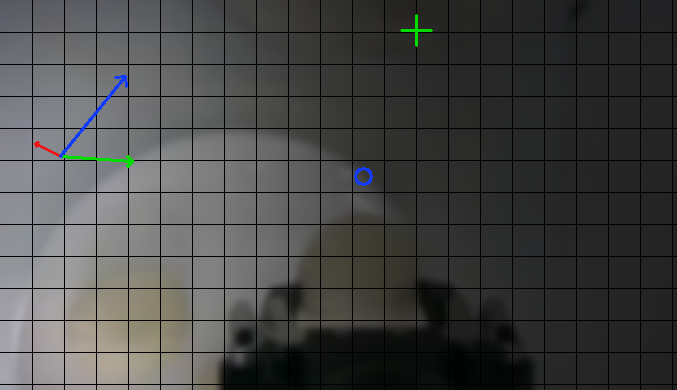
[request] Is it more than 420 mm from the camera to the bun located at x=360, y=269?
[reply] no
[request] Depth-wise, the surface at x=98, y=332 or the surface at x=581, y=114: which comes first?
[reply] surface at x=98, y=332
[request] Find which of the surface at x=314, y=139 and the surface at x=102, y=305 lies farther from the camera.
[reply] surface at x=314, y=139
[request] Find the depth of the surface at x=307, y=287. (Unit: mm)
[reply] 220
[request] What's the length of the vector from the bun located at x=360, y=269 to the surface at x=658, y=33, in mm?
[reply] 514
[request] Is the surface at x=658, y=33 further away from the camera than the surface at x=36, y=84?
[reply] yes
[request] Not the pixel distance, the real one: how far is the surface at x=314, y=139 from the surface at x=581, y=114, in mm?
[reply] 308
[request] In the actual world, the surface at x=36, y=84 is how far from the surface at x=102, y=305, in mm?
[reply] 166
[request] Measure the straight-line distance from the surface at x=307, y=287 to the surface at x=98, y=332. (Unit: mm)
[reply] 175
